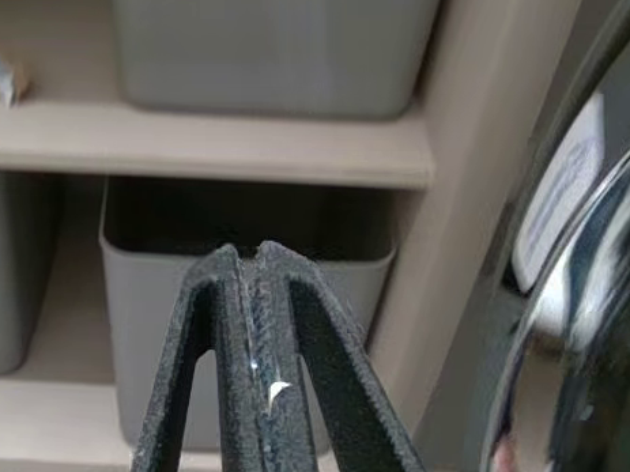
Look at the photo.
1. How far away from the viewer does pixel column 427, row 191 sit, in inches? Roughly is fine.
27
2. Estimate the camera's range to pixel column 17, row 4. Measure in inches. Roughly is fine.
30
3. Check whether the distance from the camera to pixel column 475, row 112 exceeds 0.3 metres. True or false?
True.
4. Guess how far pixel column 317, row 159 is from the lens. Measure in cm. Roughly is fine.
67
